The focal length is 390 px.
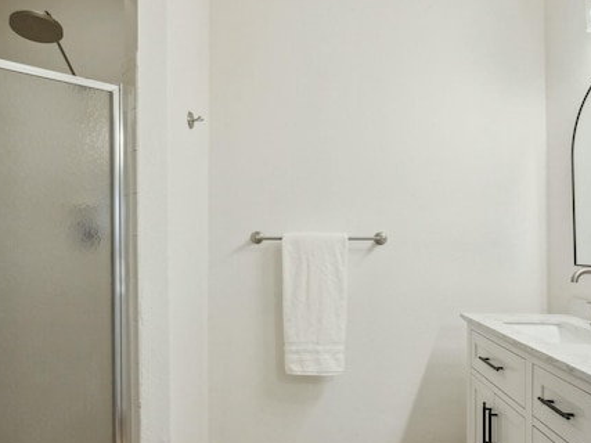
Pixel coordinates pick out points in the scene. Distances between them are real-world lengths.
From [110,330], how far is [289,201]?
92 centimetres

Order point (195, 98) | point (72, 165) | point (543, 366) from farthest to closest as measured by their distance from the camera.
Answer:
point (195, 98)
point (72, 165)
point (543, 366)

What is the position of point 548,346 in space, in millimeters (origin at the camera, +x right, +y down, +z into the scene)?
(678, 337, 1036)

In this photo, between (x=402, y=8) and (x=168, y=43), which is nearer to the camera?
(x=168, y=43)

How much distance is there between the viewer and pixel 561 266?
167cm

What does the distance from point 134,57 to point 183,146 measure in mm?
332

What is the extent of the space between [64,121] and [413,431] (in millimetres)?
1878

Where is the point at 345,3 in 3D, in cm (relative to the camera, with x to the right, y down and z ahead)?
(23, -100, 186)

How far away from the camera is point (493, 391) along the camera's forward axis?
4.33 ft

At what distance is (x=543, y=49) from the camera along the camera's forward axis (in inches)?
70.6

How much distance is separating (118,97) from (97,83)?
7 centimetres

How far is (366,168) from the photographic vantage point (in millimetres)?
1820

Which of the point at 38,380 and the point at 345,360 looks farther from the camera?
the point at 345,360

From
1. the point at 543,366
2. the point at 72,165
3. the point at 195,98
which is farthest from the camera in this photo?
the point at 195,98

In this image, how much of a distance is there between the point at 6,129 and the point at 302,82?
1177 mm

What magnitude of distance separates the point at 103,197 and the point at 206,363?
0.91m

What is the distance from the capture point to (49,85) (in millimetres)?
1259

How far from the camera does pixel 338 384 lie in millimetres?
1784

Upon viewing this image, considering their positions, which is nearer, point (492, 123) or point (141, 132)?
point (141, 132)

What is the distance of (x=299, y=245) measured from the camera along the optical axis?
5.76ft

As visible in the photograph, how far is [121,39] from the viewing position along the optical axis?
68.6 inches

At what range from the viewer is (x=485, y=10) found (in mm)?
1811

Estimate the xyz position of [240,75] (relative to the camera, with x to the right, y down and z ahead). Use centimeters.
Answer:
(-26, -68, 187)
